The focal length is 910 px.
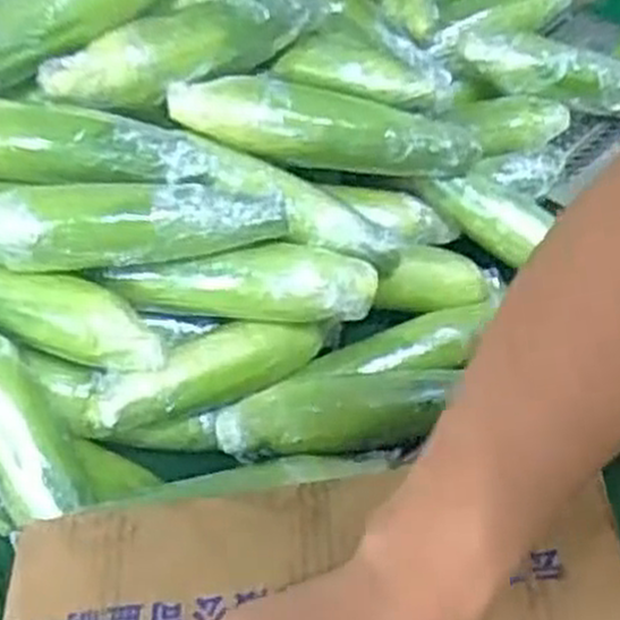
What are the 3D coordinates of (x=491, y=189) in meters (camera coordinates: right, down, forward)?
(0.155, -0.102, 0.770)

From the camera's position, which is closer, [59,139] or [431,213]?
[59,139]

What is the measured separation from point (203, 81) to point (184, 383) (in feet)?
0.779

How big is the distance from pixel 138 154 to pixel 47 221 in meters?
0.079

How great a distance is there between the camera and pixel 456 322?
72.3 cm

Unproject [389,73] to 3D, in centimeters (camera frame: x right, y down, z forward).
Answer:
(6.8, -19.9, 77.8)

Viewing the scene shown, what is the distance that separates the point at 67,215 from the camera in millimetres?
642

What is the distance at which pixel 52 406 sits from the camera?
0.671 metres

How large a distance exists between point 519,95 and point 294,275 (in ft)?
1.093

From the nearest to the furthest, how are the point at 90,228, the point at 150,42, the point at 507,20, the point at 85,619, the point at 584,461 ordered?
the point at 584,461 → the point at 85,619 → the point at 90,228 → the point at 150,42 → the point at 507,20

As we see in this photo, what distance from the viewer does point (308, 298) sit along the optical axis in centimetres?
67.2

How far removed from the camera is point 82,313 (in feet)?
2.140

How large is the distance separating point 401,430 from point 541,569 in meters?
0.269

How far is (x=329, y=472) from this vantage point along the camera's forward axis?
2.132ft

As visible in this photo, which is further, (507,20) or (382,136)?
(507,20)

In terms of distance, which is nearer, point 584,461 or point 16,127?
point 584,461

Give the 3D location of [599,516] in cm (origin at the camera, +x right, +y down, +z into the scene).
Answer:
(13.6, 9.7, 41.2)

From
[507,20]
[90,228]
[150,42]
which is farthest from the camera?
[507,20]

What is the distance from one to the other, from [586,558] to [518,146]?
54.1 cm

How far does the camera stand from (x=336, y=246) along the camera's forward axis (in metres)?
0.688

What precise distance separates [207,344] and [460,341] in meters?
0.197

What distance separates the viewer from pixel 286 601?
35.0 cm

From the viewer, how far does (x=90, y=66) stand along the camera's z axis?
0.692 m
